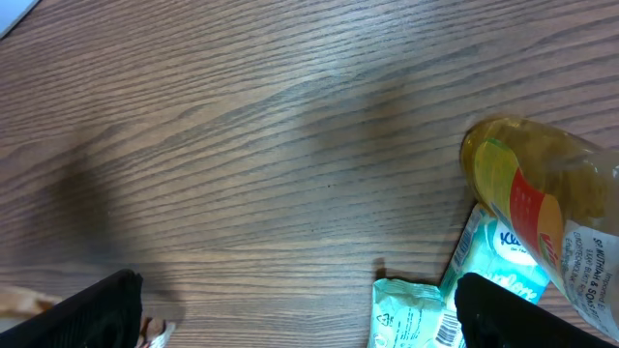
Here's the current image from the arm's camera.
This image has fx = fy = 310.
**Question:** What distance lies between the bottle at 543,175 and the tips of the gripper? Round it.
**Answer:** 4 inches

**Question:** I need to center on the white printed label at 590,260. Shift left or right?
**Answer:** Right

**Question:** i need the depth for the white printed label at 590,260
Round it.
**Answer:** 3 inches

